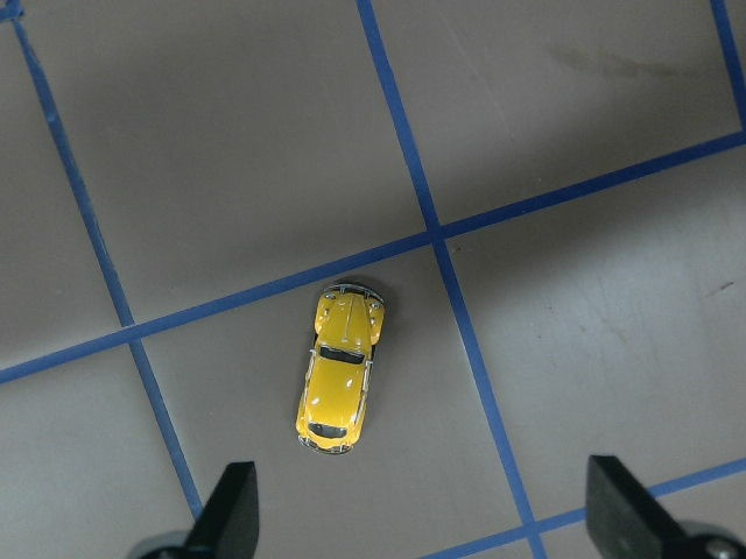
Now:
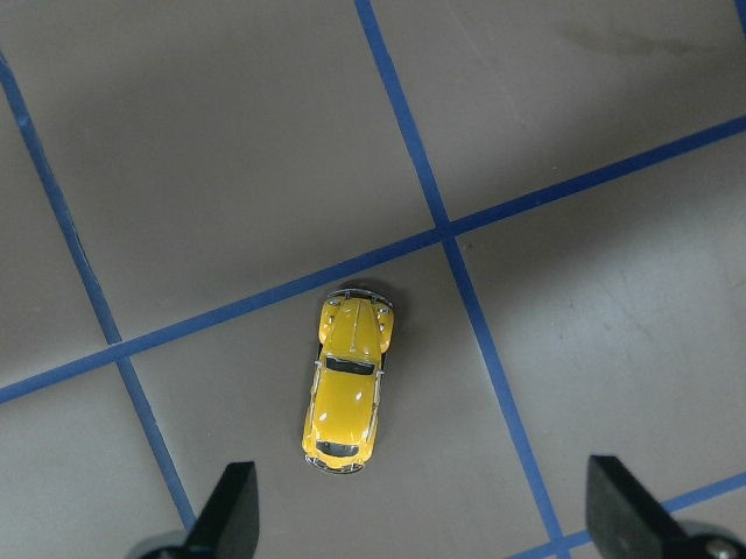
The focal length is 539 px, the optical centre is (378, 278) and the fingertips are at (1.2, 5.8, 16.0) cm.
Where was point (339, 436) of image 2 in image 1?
[330, 419]
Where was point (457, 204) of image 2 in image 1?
[448, 209]
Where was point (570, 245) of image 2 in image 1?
[551, 252]
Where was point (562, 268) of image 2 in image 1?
[542, 273]
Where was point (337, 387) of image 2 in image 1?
[329, 374]
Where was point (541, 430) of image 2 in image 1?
[518, 422]
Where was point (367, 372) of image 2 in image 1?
[357, 361]
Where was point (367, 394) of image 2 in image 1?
[357, 381]
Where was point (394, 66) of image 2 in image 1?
[394, 78]
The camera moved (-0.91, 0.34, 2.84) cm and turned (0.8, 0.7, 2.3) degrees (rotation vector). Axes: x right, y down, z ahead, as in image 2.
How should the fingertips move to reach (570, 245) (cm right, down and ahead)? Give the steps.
Match in image 1: (551, 252)
Lens distortion: small
Without the rotation = (551, 252) rotated by (-0.8, -0.7, -2.3) degrees = (543, 253)
Parallax in x = 543 − 570 = -27 px
Pixels from centre = 543 − 378 = 165 px
Depth = (focal length × move right − pixels from centre × move ahead) / parallax = (539 × (-0.91) − 165 × 2.84) / (-27) = (-490.49 − 468.6) / (-27) = -959.09 / (-27) = 35.5 cm
Right of the camera = (x − centre x) × depth / focal length = (570 − 378) × 35.5 / 539 = 12.6 cm
Down from the camera = (y − centre y) × depth / focal length = (245 − 278) × 35.5 / 539 = -2.2 cm
Offset = (right, down, depth) − fingertips = (12.6, -2.2, 35.5) − (1.2, 5.8, 16.0) = (11.4, -8.0, 19.5) cm
If I closed now, would that point be between the fingertips? no
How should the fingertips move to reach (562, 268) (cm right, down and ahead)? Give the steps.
Match in image 1: (542, 273)
Lens distortion: small
Without the rotation = (542, 273) rotated by (-0.8, -0.7, -2.3) degrees = (535, 274)
Parallax in x = 535 − 562 = -27 px
Pixels from centre = 535 − 378 = 157 px
Depth = (focal length × move right − pixels from centre × move ahead) / parallax = (539 × (-0.91) − 157 × 2.84) / (-27) = (-490.49 − 445.88) / (-27) = -936.37 / (-27) = 34.7 cm
Right of the camera = (x − centre x) × depth / focal length = (562 − 378) × 34.7 / 539 = 11.8 cm
Down from the camera = (y − centre y) × depth / focal length = (268 − 278) × 34.7 / 539 = -0.6 cm
Offset = (right, down, depth) − fingertips = (11.8, -0.6, 34.7) − (1.2, 5.8, 16.0) = (10.6, -6.4, 18.7) cm
If I closed now, would that point be between the fingertips? no
